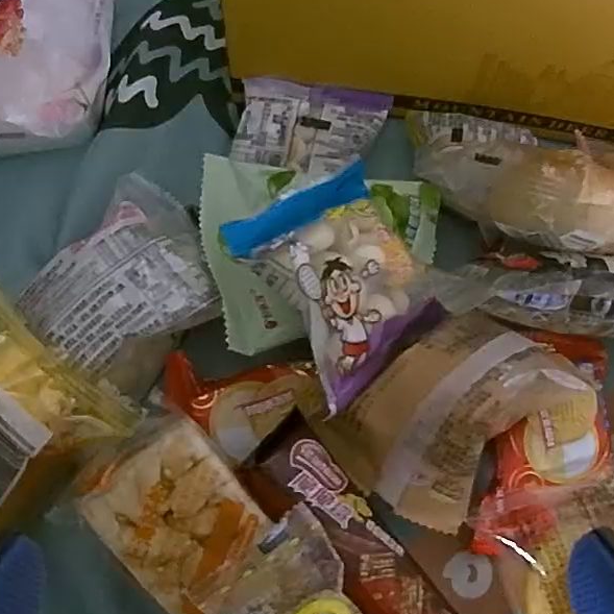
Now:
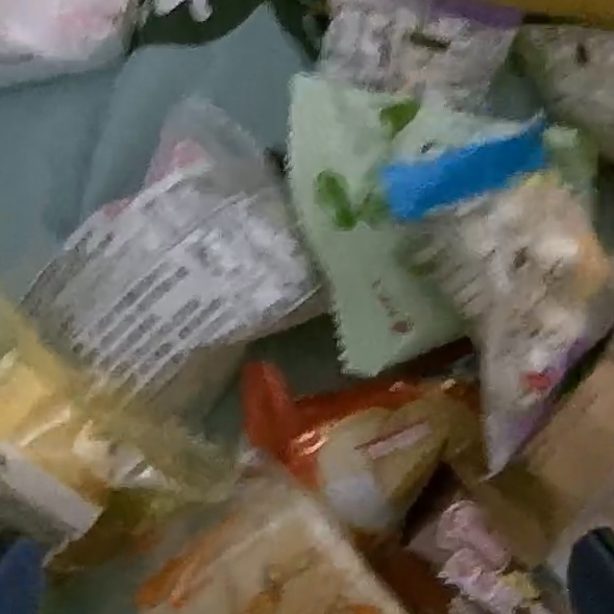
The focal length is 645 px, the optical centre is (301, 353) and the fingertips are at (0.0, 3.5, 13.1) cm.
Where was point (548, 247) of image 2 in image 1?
[359, 254]
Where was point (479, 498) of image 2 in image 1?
[322, 439]
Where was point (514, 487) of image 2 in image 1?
[347, 431]
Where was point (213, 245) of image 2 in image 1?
[141, 269]
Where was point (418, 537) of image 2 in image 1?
[272, 458]
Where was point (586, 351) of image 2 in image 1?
[401, 334]
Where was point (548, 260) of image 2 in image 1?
[360, 263]
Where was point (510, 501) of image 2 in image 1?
[344, 442]
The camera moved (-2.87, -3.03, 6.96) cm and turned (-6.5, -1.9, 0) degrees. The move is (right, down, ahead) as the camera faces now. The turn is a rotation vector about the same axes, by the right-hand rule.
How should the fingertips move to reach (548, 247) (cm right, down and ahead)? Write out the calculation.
Same point in image 1: (359, 254)
Lens distortion: too large to triangulate
Estimated depth ~ 14.0 cm
Right of the camera ~ 5.7 cm
Down from the camera ~ -2.4 cm
Offset = (right, down, depth) - fingertips = (5.7, -2.4, 14.0) - (0.0, 3.5, 13.1) = (5.7, -5.9, 0.9) cm
Would the fingertips close on that exact spot? no
